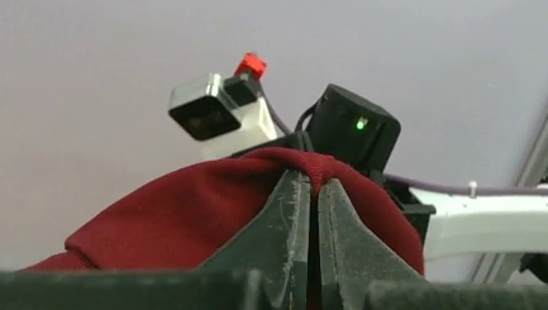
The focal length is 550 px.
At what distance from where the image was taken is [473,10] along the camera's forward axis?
0.78 meters

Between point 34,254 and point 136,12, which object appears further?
point 34,254

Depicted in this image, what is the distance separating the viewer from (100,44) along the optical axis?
709 mm

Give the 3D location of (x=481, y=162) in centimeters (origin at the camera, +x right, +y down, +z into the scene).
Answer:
(34.6, 1.3, 88.8)

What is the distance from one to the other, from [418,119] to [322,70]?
0.18m

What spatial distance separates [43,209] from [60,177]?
5.3 cm

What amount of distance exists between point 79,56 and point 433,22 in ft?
1.61

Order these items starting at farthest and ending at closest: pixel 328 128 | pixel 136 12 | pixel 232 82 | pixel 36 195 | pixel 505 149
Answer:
pixel 505 149
pixel 36 195
pixel 136 12
pixel 328 128
pixel 232 82

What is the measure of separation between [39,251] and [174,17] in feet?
1.25

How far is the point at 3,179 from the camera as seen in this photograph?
755 mm

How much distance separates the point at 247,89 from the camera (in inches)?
15.47

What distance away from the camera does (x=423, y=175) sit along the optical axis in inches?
34.38

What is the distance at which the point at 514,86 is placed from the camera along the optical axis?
0.84 m

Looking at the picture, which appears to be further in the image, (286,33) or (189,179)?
(286,33)

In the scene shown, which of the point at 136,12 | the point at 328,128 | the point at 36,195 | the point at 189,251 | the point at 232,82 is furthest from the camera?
the point at 36,195

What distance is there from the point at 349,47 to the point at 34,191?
476 millimetres

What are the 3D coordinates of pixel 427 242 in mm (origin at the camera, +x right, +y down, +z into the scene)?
(138, 78, 488)

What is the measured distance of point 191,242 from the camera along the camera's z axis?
5.96 inches

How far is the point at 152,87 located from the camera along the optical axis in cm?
74.3

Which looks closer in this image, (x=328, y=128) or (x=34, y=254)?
(x=328, y=128)

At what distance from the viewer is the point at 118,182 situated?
78.6cm

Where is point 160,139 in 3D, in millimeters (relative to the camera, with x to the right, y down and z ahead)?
(-156, -22, 773)

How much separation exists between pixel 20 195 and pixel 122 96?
0.19 metres
